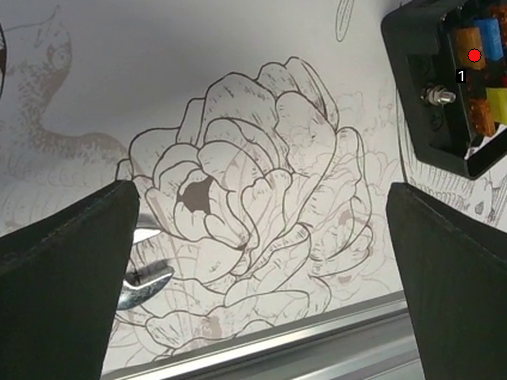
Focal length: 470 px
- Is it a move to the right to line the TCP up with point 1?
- Yes
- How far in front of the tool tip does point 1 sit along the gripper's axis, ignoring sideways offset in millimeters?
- 76mm
